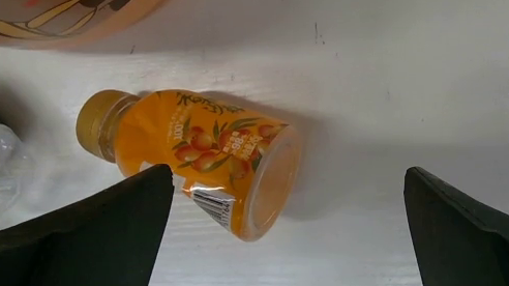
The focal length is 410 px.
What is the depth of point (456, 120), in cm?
23.1
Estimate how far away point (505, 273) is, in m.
0.07
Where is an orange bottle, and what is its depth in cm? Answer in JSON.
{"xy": [232, 156], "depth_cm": 18.1}
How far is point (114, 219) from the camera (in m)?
0.10
